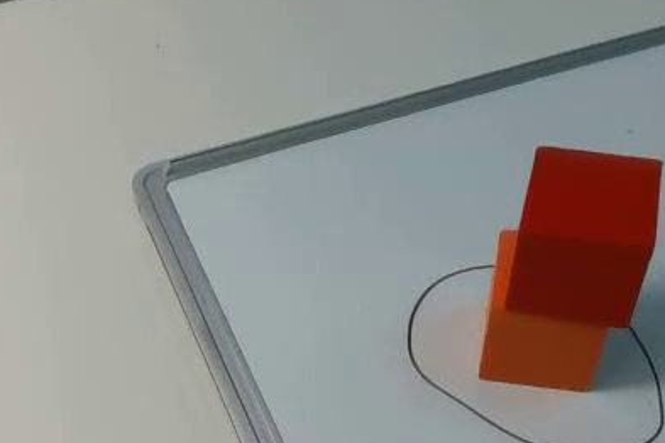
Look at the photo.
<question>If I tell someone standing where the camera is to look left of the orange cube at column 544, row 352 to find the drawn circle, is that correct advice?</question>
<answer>Yes.</answer>
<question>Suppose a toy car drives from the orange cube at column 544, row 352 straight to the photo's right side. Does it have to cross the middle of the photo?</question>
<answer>No.</answer>
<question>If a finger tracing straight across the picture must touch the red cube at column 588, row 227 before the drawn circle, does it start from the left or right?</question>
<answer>Right.</answer>
